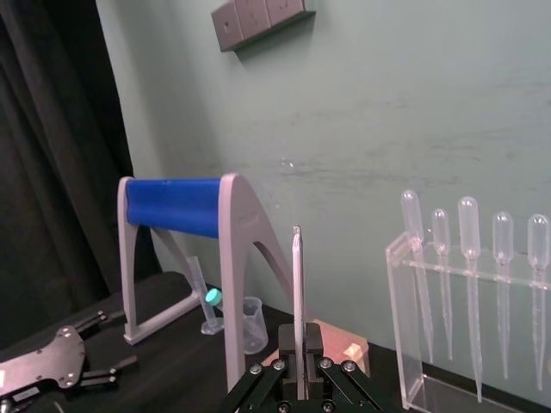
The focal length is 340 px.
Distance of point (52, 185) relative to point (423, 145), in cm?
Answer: Approx. 94 cm
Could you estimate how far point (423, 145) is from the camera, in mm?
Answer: Approx. 589 mm
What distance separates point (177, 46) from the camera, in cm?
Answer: Approx. 97 cm
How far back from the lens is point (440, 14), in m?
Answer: Approx. 0.50 m
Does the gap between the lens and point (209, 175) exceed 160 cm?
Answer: No
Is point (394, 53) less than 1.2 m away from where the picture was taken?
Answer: Yes
